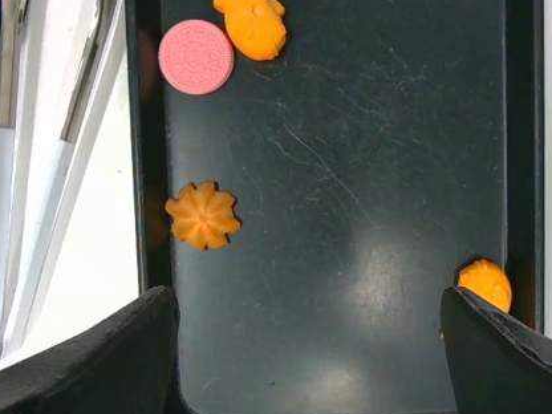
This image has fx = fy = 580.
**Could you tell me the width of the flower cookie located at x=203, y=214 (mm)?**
It measures about 39 millimeters.

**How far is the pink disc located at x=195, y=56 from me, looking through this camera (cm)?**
That's 34.7 centimeters.

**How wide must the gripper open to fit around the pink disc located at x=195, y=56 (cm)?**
I'd put it at 4.6 centimeters.

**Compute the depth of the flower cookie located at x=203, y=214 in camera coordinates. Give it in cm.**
Around 34.9 centimeters.

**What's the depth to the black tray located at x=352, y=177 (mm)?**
358 millimeters, roughly.

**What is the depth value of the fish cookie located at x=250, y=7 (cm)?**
Approximately 33.6 centimeters.

